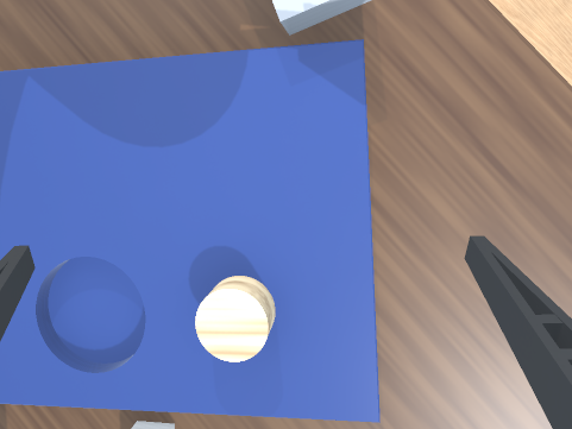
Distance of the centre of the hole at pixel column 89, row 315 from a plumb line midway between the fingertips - 9 centimeters
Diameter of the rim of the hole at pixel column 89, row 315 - 5 centimeters
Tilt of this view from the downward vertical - 12 degrees
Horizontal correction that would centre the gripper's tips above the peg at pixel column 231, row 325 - 4 centimeters
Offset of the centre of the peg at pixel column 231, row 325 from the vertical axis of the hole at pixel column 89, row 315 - 6 centimeters
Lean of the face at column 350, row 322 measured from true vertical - 90 degrees
